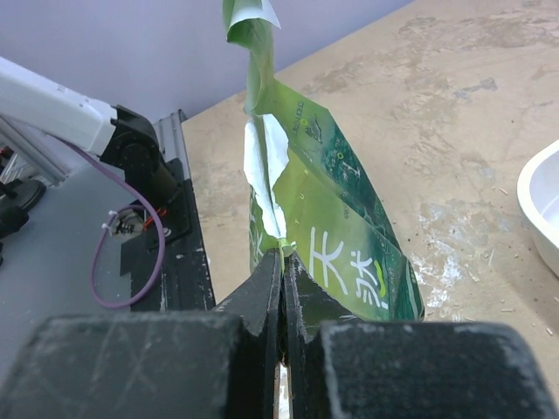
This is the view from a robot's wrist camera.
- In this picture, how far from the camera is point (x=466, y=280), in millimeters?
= 316
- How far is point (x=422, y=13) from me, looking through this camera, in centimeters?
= 67.3
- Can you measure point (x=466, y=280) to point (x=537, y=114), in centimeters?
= 24.6
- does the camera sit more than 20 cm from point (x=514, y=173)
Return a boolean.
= True
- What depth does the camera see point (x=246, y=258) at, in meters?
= 0.429
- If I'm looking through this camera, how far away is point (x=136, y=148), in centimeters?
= 45.3
